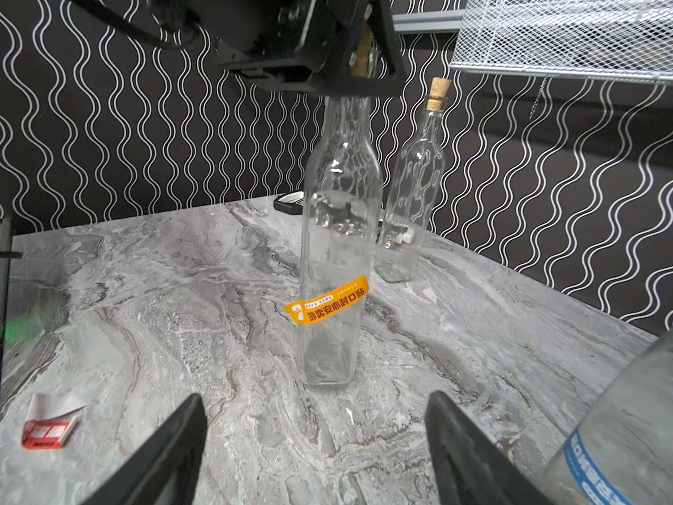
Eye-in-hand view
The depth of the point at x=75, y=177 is 20 inches.
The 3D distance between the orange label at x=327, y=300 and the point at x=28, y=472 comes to 10 inches.
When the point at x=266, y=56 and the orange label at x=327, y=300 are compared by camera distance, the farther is the orange label at x=327, y=300.
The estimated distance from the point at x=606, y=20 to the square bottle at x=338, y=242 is 18 inches.
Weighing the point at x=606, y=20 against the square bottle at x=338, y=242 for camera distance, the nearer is the square bottle at x=338, y=242.
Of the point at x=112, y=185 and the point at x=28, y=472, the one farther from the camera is the point at x=112, y=185.
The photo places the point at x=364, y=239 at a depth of 9 inches.
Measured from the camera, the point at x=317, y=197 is 8 inches away.
